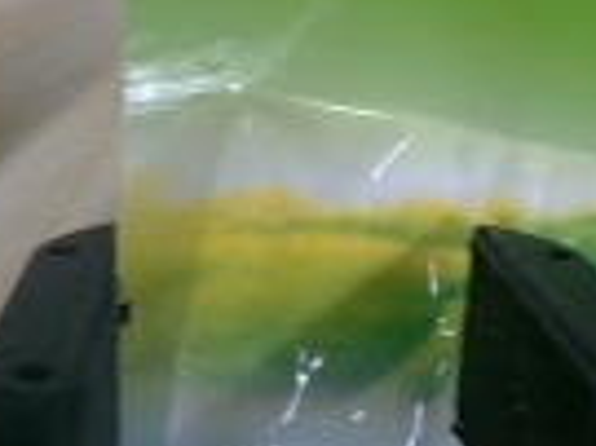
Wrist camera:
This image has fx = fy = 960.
Please give distance of point (381, 302) from point (19, 249). Use m. 0.054
Has point (169, 183) got more than 0.06 m of space between it and the camera? (Y/N) Y
Range to point (381, 302)? Use m. 0.108
In this picture, how far from the camera is point (77, 209)? Use m. 0.136
Can you tell how far point (536, 121) is from the camera? Use m. 0.127
Which one's nearer, point (417, 342) or point (19, 249)? point (417, 342)
